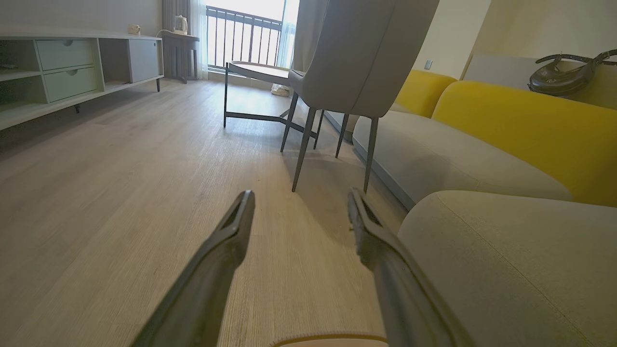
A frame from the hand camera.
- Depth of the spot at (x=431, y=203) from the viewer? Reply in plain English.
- Somewhere near 62.0 cm.
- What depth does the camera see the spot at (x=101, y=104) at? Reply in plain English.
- Around 173.3 cm.
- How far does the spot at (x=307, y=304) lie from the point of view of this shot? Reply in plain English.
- Depth: 62.6 cm.
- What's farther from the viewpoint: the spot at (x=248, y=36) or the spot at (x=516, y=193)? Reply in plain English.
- The spot at (x=248, y=36).
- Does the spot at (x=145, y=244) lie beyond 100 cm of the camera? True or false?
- False
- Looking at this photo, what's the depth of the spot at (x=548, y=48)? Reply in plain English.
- Close to 163.9 cm.
